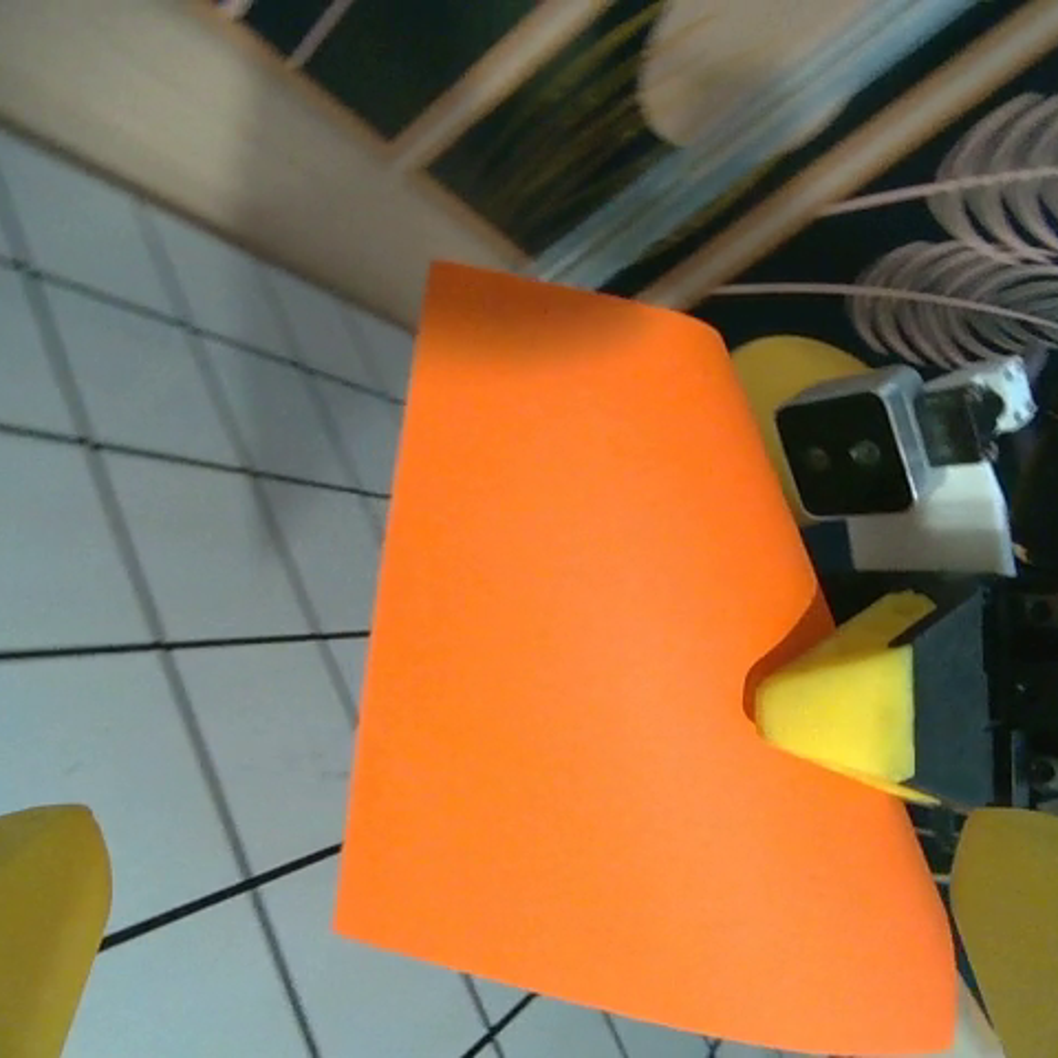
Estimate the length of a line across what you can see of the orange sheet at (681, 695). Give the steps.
Physical size ≈ 17.6 cm
Opposite edges: (636, 1017), (729, 362)
Apparent size = √((729 − 636)² + (1017 − 362)²) = 662 px
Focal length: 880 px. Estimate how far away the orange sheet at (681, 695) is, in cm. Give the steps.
Distance from the camera = focal length × physical size / apparent size = 880 × 17.6 / 662 = 23.4 cm
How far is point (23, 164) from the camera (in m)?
0.45
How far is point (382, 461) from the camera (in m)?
0.61
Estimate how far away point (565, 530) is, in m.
0.21
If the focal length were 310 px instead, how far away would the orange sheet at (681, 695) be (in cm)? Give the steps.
Distance from the camera = focal length × physical size / apparent size = 310 × 17.6 / 662 = 8.2 cm
